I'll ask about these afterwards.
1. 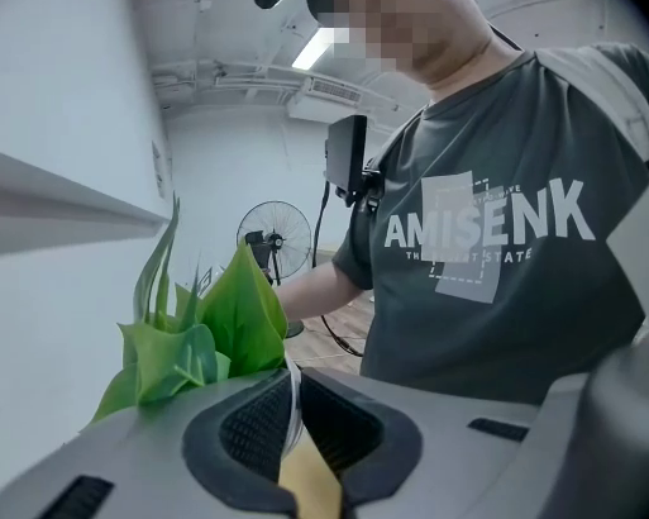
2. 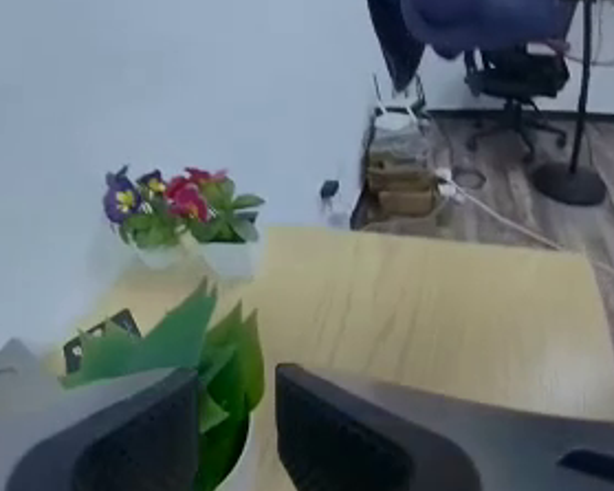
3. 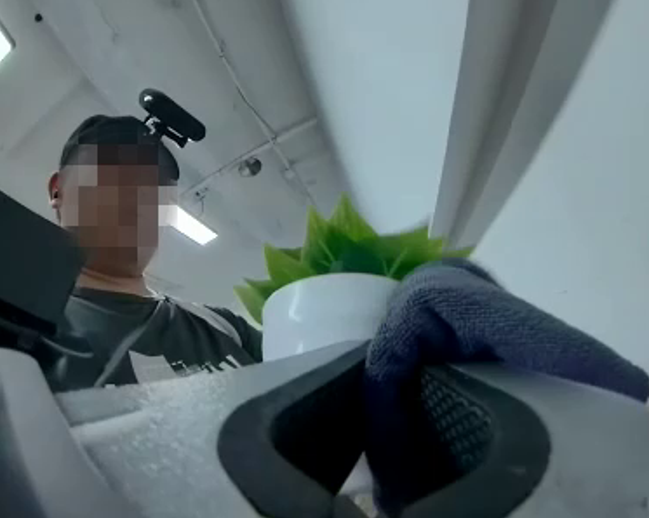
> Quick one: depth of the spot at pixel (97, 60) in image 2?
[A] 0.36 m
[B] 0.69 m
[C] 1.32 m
[A]
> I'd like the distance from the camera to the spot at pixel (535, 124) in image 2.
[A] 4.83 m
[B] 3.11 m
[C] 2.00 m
[C]
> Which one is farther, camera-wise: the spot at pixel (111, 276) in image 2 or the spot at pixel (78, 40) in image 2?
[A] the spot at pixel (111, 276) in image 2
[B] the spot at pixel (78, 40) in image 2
[A]
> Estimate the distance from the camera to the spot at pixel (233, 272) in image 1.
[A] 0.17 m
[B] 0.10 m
[B]
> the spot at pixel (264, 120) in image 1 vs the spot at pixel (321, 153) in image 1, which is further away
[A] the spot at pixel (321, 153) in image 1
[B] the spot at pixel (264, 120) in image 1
[A]
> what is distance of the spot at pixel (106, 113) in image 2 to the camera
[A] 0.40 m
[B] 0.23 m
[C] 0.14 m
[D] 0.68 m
[A]
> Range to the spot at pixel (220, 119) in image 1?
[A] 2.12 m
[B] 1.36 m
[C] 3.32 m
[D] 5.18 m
[A]
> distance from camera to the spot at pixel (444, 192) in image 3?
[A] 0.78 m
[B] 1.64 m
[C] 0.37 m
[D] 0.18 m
[A]
